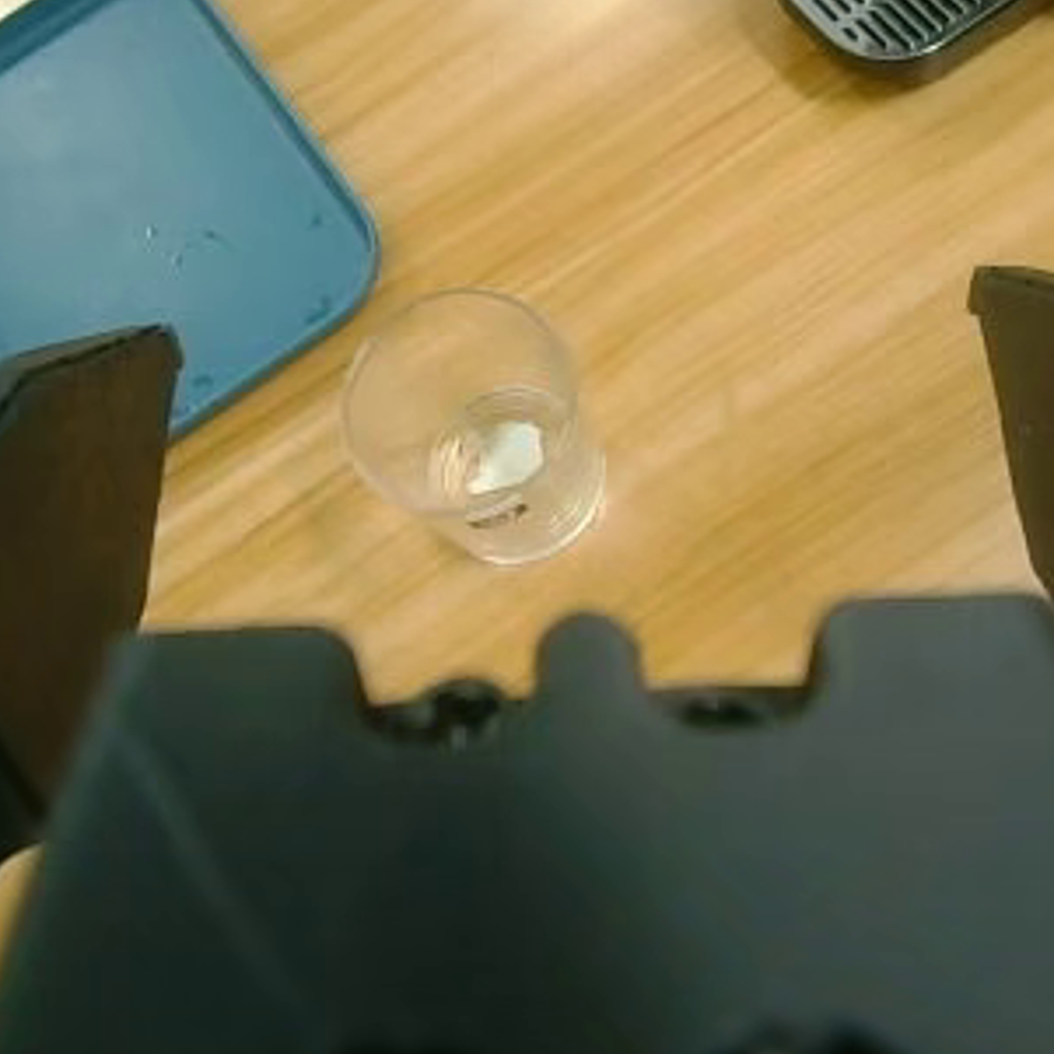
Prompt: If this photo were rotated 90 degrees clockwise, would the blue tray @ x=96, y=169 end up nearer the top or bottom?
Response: Top.

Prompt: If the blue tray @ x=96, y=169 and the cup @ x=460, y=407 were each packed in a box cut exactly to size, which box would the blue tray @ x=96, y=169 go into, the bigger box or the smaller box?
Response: The bigger box.

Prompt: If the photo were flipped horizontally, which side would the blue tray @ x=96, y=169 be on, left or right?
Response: Right.

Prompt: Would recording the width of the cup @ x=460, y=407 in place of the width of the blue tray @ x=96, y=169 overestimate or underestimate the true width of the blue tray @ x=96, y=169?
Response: Underestimate.

